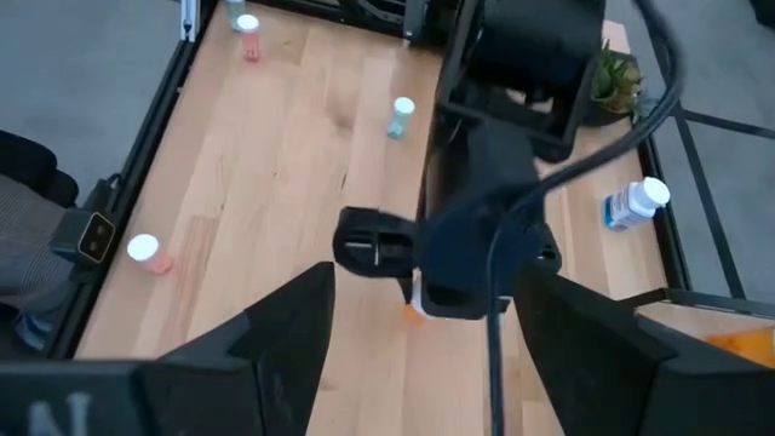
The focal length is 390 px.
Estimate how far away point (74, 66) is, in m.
1.43
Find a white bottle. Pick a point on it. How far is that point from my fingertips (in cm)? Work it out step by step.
Where the fingertips would meet: at (426, 282), depth ≈ 10.9 cm
White bottle: at (631, 206), depth ≈ 53.5 cm
Ahead = object depth − fingertip depth = 53.5 − 10.9 = 42.6 cm
Right of the fingertips ≈ 32.4 cm
Down from the fingertips ≈ -3.1 cm
Straight-line distance = √(ahead² + right² + down²) = √(42.6² + 32.4² + (-3.1)²) = 53.6 cm
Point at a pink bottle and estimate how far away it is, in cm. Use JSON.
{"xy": [147, 252], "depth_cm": 37.4}
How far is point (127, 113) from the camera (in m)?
1.40
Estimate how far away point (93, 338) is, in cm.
38.9
